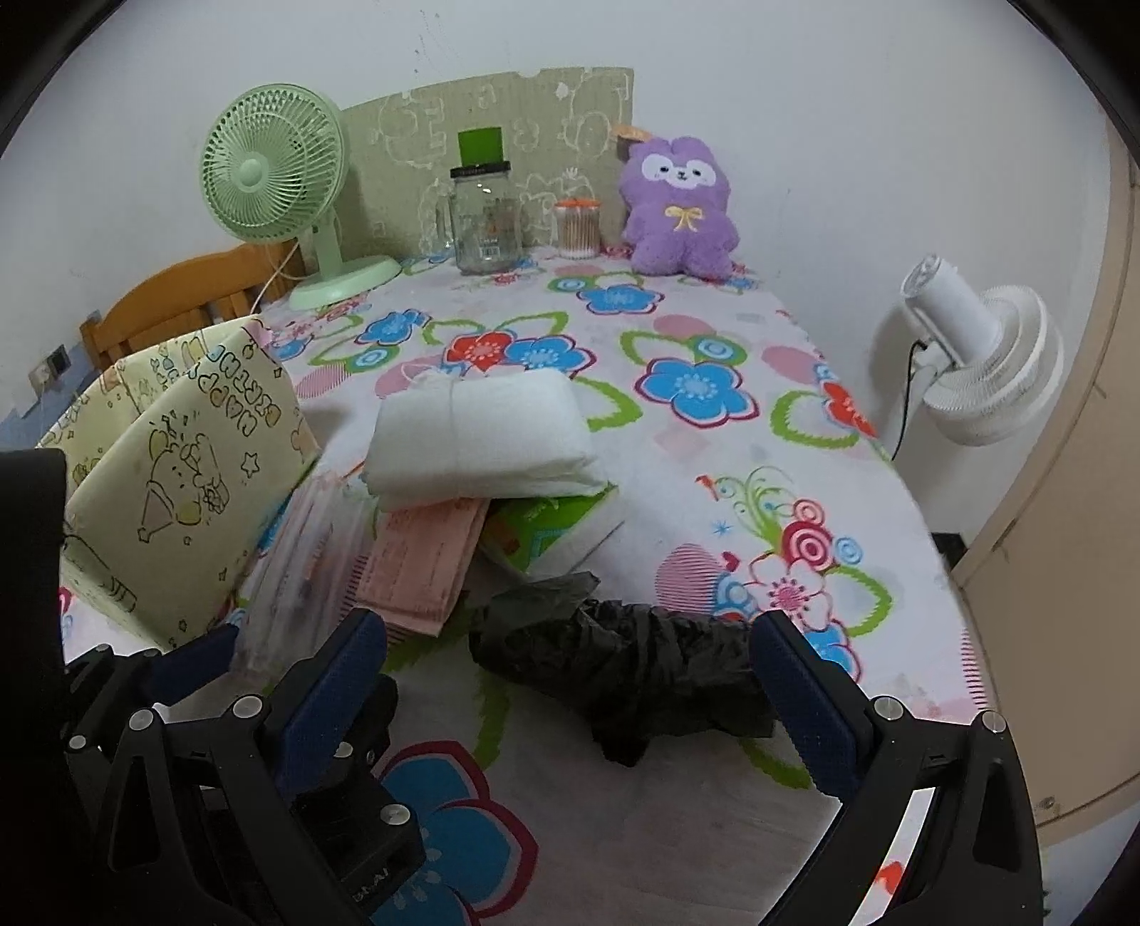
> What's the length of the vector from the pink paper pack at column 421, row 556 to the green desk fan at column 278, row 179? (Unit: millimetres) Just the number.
488
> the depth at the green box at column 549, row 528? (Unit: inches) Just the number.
6.5
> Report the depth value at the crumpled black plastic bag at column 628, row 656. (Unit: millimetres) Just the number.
114
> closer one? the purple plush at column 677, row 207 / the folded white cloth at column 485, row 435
folded white cloth
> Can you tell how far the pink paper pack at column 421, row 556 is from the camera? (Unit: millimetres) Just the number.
154
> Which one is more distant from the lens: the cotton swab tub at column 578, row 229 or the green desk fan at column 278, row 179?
cotton swab tub
